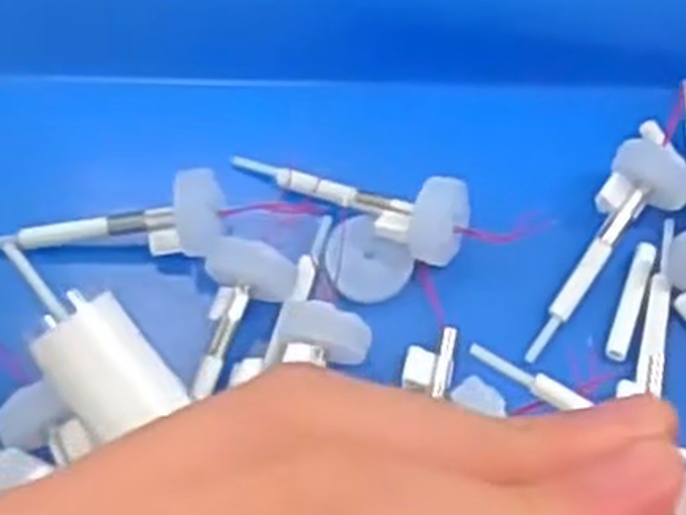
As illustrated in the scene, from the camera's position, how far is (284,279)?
270 mm

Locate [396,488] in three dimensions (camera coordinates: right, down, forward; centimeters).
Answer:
(0.6, 2.5, 12.6)

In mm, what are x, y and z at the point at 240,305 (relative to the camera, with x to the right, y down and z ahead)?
(-23, 10, 268)

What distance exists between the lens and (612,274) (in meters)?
0.273

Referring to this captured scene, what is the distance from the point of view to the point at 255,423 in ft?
0.454

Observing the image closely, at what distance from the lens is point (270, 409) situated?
0.140m

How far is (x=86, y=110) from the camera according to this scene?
33.3cm

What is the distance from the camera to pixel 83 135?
33.2cm

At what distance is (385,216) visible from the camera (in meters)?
0.276

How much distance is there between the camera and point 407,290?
0.915ft

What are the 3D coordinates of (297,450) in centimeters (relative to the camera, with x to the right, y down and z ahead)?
(-0.5, 2.1, 13.2)

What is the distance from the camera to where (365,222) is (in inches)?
10.95
